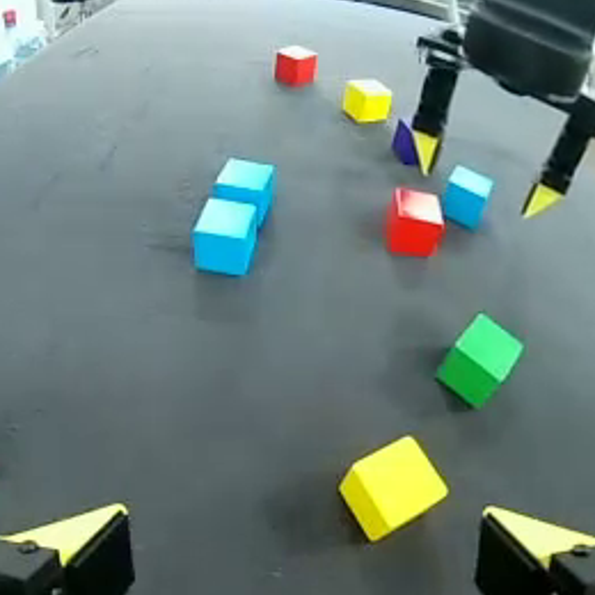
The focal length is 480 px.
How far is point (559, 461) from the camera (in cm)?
22.8
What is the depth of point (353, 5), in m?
0.67
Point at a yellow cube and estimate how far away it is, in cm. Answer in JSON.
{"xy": [390, 484], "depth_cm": 18.3}
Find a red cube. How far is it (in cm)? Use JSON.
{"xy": [415, 216], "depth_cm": 28.2}
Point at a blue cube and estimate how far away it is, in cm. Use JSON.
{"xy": [223, 232], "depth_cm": 25.4}
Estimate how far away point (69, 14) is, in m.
1.95
